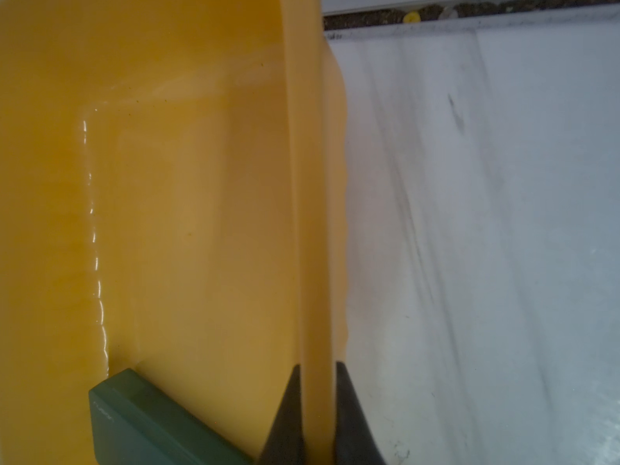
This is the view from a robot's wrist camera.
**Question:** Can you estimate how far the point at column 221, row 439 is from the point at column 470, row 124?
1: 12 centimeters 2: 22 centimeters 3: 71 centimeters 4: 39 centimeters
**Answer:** 2: 22 centimeters

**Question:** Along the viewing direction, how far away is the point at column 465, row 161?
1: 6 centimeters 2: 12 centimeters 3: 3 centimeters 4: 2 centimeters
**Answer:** 2: 12 centimeters

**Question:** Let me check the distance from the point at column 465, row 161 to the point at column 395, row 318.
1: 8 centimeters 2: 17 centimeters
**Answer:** 1: 8 centimeters

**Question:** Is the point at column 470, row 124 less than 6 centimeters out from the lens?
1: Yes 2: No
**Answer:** 2: No

